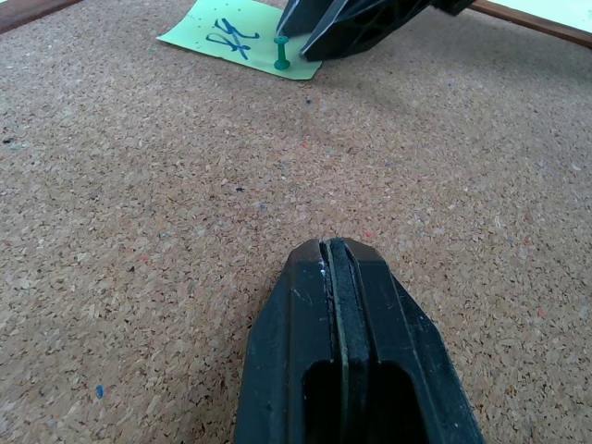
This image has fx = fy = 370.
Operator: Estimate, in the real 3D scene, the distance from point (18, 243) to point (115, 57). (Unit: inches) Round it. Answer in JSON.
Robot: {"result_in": 4}
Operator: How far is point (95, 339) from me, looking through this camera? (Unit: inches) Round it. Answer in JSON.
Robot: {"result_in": 3}
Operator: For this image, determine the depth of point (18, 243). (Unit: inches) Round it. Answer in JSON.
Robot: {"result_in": 4}
